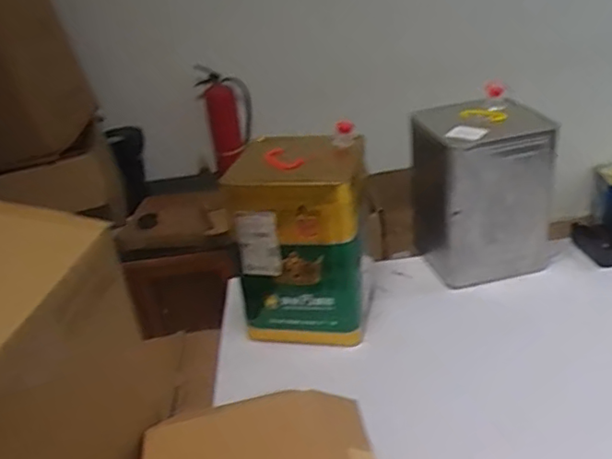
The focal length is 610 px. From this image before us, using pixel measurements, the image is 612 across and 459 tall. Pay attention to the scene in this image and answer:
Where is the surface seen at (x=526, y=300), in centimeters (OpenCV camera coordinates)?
(46.8, 15.0, 128.6)

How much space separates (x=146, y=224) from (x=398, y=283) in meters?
1.084

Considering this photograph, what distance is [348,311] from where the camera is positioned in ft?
3.773

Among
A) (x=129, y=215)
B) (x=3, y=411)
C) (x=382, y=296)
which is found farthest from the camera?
(x=129, y=215)

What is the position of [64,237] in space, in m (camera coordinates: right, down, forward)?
(-0.300, 0.010, 0.753)

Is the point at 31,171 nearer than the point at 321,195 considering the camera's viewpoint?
No

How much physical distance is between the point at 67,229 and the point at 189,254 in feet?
4.056

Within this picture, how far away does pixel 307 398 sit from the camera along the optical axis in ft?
3.097

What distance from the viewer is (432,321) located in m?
1.275

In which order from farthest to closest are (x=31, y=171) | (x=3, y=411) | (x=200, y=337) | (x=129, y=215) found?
(x=129, y=215)
(x=31, y=171)
(x=200, y=337)
(x=3, y=411)

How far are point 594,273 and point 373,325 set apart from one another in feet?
1.655

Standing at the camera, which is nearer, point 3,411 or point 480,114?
point 3,411

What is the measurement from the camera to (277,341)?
1.201 metres

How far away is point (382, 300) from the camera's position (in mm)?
1311

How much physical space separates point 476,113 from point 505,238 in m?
0.274

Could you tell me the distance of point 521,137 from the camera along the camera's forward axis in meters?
1.181

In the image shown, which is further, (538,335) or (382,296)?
(382,296)

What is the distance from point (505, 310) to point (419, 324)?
185 mm

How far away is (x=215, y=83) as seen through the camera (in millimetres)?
2262

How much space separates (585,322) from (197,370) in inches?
33.54

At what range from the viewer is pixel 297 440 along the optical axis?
87.0 centimetres

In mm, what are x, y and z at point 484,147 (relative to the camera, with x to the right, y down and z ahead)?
(341, -156, 1158)

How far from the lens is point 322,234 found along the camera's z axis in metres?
1.072
